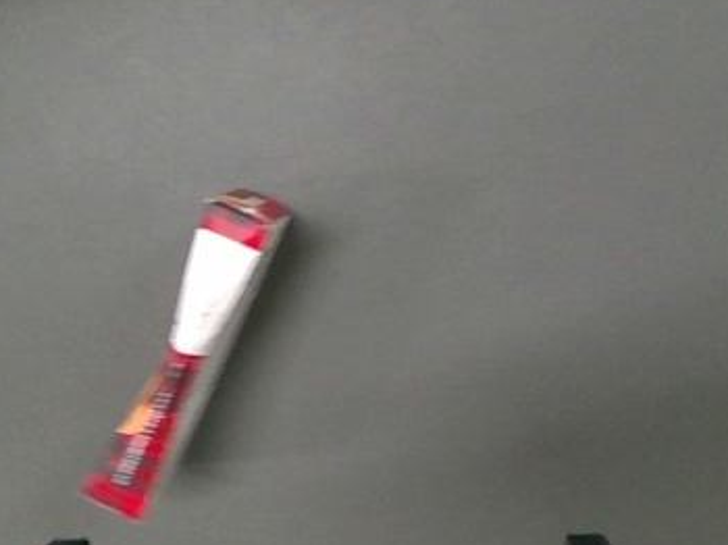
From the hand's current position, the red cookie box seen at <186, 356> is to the left.
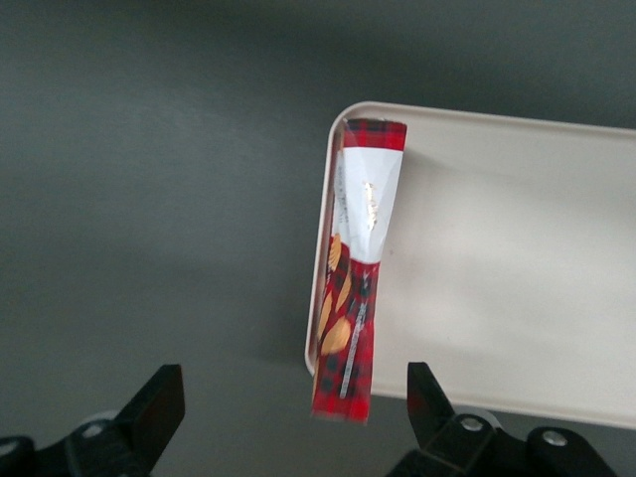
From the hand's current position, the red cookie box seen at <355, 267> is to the right.
